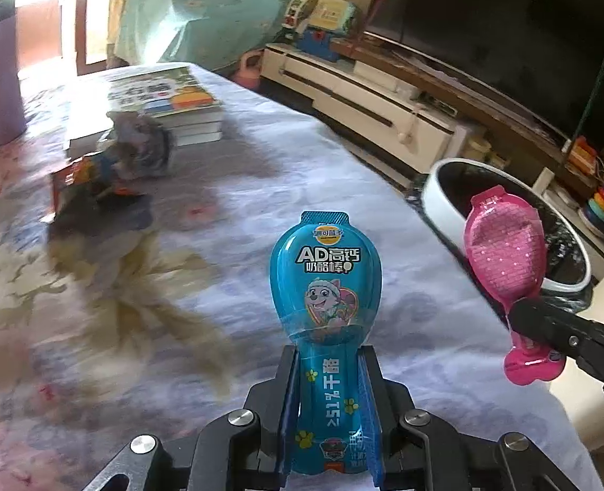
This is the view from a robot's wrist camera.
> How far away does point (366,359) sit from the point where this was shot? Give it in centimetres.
10.3
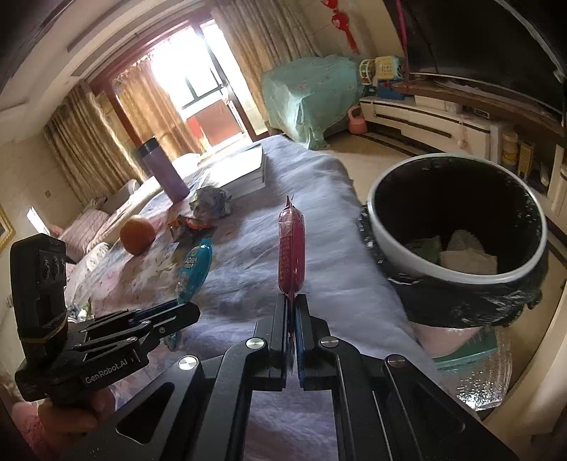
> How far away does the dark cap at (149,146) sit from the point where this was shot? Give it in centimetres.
44.3
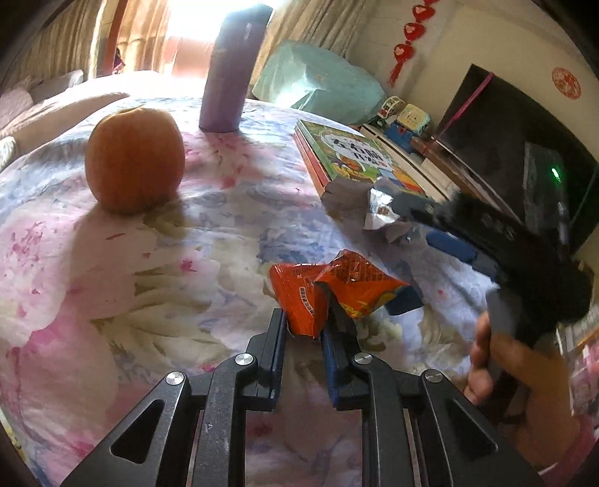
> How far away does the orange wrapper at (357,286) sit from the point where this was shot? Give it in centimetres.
10.3
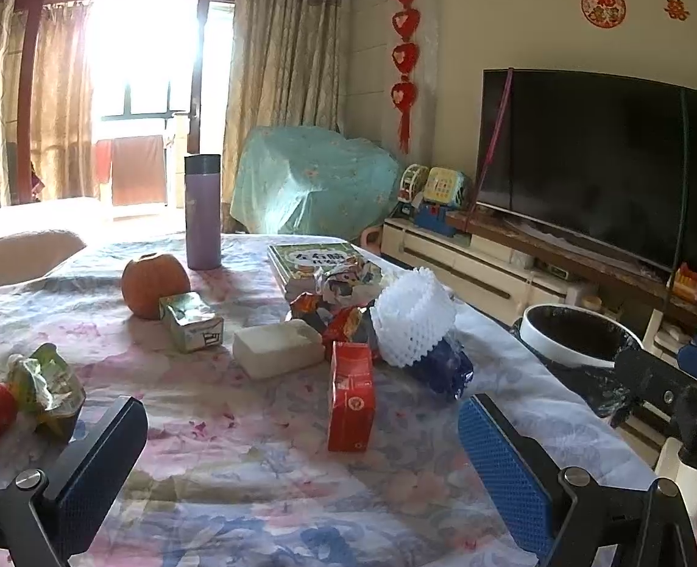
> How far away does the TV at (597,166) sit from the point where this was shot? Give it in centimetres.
125.7
